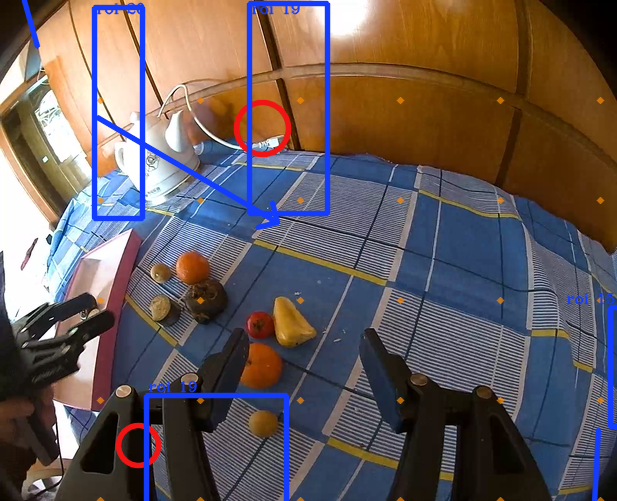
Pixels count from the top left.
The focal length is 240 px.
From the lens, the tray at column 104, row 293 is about 293 millimeters away.
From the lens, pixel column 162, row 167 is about 359 millimeters away.
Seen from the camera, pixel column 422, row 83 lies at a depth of 227 millimeters.
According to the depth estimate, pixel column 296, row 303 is 234 millimeters from the camera.
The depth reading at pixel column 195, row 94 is 392 millimeters.
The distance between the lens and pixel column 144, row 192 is 391 millimeters.
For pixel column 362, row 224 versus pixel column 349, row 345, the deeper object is pixel column 362, row 224.
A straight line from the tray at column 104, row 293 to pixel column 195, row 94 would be 459 millimeters long.
